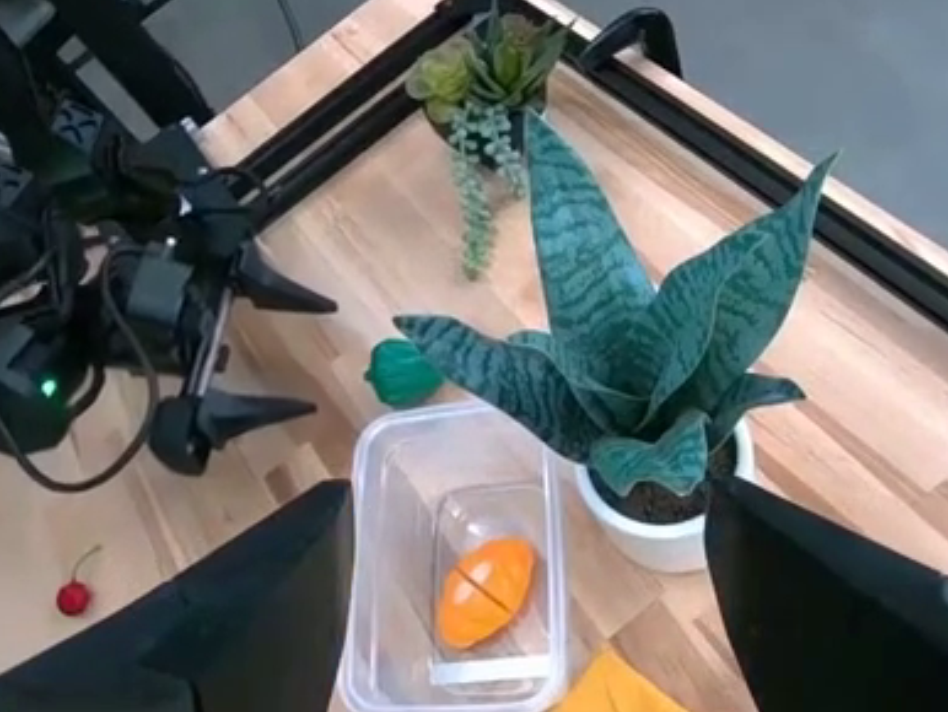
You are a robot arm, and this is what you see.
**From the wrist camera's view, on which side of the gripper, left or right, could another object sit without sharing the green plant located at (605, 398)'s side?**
Left

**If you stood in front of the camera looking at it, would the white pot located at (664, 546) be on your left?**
Yes

